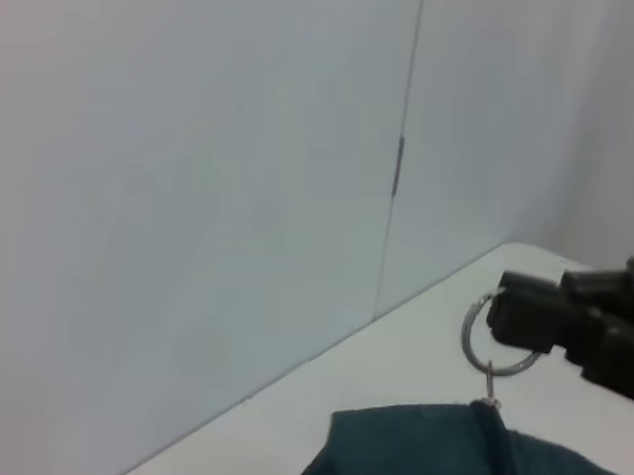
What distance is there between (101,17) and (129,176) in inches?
2.90

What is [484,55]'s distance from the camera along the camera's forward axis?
0.611m

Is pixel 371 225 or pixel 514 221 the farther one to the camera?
pixel 514 221

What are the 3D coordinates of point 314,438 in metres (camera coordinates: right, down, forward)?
(-0.001, 0.122, 0.516)

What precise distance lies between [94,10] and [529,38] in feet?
1.321

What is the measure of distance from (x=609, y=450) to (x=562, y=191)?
0.355 m

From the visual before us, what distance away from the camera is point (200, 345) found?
48.2cm

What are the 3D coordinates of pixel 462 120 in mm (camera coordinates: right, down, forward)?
(104, -84, 626)

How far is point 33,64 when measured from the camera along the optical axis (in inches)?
13.07

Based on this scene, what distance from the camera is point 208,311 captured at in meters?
0.477

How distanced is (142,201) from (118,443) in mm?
140

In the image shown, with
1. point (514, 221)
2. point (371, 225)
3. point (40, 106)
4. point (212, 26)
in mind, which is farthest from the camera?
point (514, 221)

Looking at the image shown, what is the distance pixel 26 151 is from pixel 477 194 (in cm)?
43.0

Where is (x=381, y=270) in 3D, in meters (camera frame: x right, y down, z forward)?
(0.047, 0.024, 0.622)

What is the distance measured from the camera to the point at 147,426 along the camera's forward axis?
47.3 centimetres

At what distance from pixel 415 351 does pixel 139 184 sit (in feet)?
0.948

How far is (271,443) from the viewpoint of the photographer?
0.508 meters

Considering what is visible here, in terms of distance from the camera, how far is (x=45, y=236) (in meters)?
0.367

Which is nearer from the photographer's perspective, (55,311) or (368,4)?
(55,311)

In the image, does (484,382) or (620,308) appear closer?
(620,308)

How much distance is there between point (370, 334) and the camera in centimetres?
63.0

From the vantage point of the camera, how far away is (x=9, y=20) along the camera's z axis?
0.318 metres

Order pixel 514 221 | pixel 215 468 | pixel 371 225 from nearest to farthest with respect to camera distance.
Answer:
pixel 215 468
pixel 371 225
pixel 514 221
